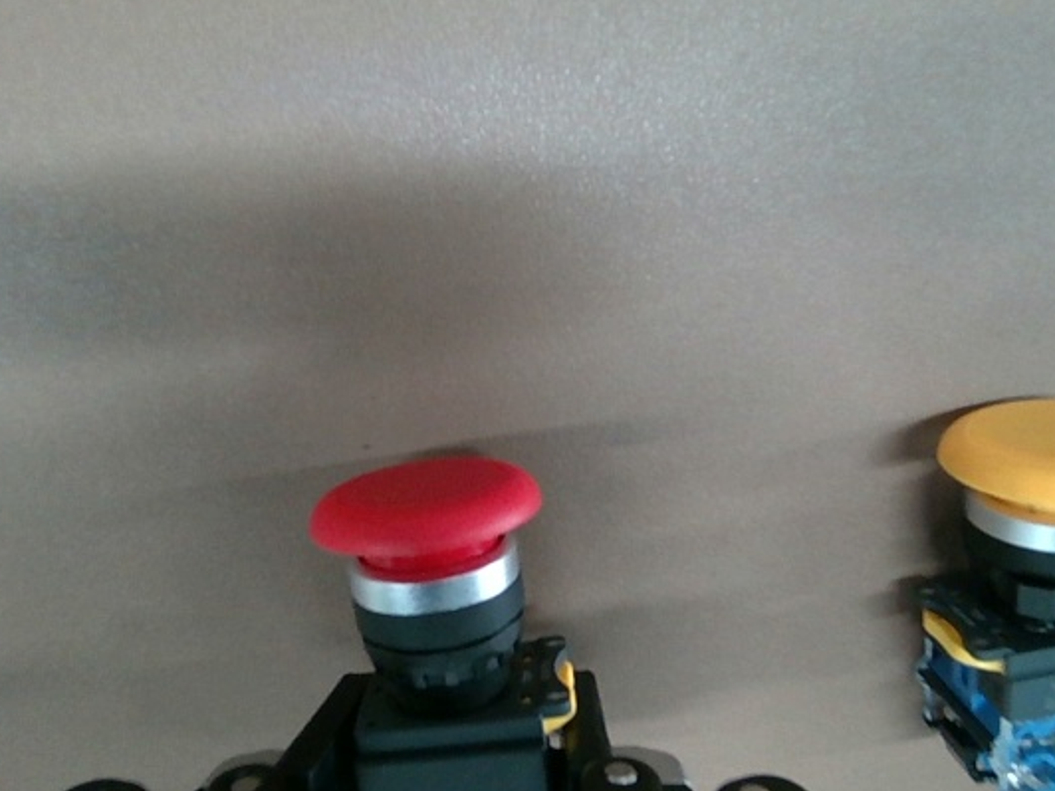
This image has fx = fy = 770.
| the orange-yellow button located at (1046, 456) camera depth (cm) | 13 |
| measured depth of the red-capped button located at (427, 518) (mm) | 116 |
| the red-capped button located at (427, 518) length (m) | 0.04 |
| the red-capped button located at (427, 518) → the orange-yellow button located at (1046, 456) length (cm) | 11 |
